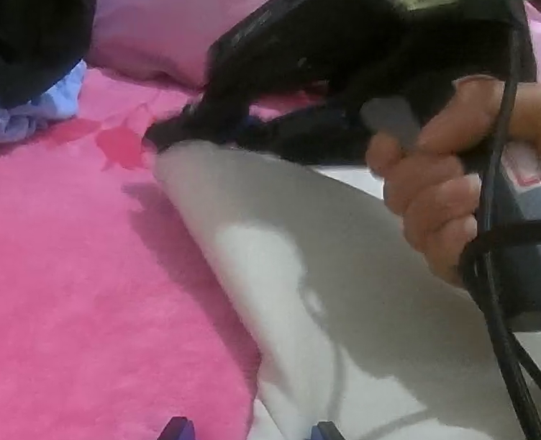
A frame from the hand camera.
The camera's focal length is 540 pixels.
1. Which one is more in the foreground, point (328, 84) or point (76, 124)?
Point (328, 84)
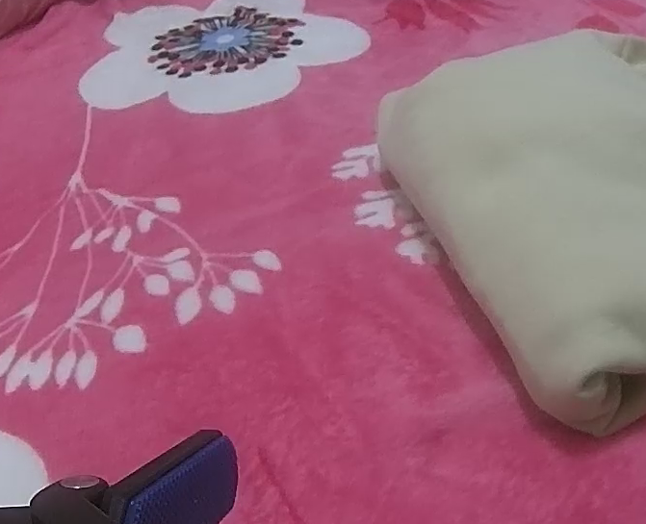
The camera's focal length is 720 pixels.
2. Which one is more in the foreground, point (301, 209) or point (28, 373)?
Point (28, 373)
